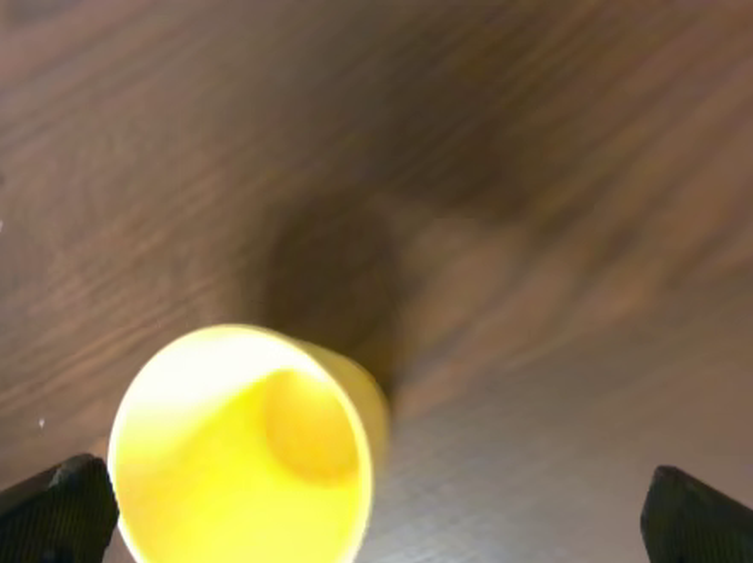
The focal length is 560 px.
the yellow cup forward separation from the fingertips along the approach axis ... 105 mm
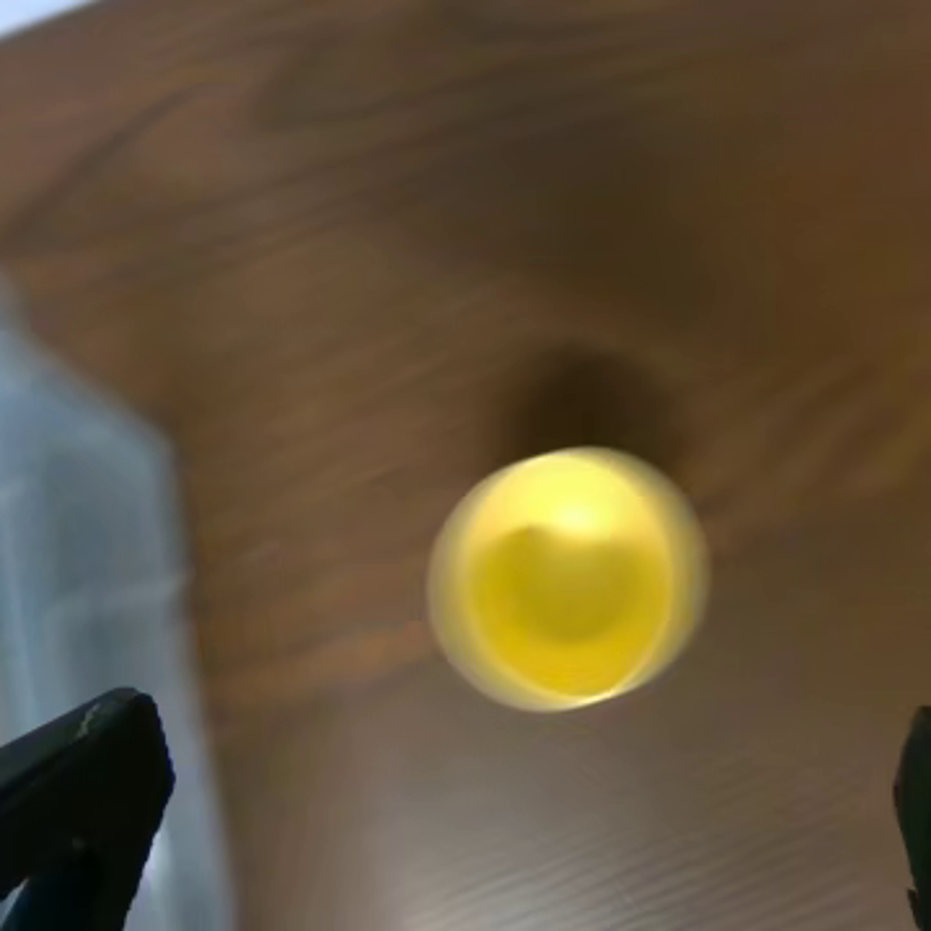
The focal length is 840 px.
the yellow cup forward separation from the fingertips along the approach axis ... 225 mm
